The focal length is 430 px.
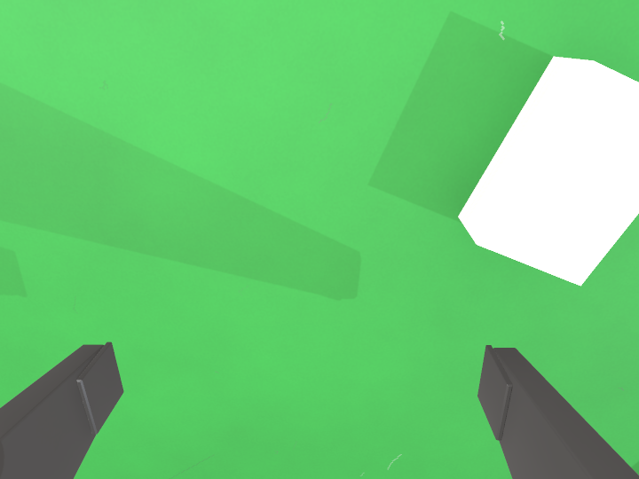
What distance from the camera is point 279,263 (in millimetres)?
131

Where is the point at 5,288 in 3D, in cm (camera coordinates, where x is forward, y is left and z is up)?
(13.9, 10.2, -1.6)

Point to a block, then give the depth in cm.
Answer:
[563,173], 9.8 cm

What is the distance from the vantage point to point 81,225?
5.05 inches

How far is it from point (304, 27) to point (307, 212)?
1.89 inches

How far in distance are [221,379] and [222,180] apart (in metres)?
0.074

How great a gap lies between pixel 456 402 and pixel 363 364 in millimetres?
38

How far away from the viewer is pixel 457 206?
121 mm

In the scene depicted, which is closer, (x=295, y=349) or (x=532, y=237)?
(x=532, y=237)

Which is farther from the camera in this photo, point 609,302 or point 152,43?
point 609,302

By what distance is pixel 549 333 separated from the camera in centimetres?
13.9

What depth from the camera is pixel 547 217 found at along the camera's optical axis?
0.336 ft

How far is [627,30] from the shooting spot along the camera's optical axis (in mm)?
101

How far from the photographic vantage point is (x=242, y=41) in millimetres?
105

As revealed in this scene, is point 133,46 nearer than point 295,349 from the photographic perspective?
Yes

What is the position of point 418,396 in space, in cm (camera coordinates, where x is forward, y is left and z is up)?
(15.3, -3.5, -5.6)

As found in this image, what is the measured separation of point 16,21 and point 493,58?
117mm

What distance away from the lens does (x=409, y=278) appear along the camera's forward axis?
0.433ft
